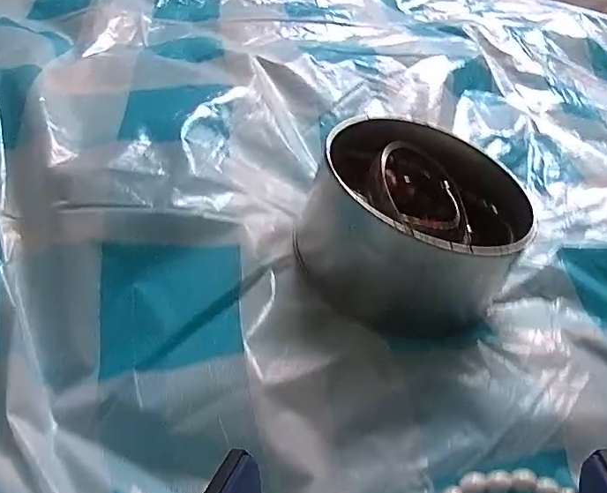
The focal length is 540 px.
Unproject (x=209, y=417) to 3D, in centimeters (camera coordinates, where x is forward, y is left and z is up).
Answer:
(17.1, 3.2, -5.5)

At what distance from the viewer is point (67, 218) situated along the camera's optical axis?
0.207 metres

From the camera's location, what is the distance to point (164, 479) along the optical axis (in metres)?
0.159

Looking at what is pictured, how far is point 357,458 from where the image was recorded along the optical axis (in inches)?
6.61

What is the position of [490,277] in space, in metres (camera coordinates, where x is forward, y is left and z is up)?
(0.203, -0.073, -0.011)

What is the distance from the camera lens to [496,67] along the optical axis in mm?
441

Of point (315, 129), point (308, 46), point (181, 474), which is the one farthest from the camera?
point (308, 46)

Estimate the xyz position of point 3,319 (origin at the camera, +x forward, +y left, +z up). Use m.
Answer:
(0.177, 0.111, -0.022)

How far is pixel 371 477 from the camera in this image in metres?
0.164

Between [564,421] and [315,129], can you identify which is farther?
[315,129]

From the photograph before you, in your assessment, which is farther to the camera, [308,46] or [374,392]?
[308,46]

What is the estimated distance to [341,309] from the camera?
0.215 m

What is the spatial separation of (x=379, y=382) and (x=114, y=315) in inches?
4.00

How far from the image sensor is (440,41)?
44.3cm

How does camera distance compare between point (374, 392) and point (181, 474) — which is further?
point (374, 392)

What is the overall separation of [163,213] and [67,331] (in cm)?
6.1

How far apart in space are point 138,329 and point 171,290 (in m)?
0.020

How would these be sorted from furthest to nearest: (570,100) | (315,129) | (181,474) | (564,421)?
(570,100)
(315,129)
(564,421)
(181,474)

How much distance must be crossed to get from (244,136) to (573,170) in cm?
20.7

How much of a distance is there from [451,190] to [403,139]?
0.118 ft

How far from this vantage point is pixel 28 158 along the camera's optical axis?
22.1cm

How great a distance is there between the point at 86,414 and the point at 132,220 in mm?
78

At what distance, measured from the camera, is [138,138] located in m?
0.243
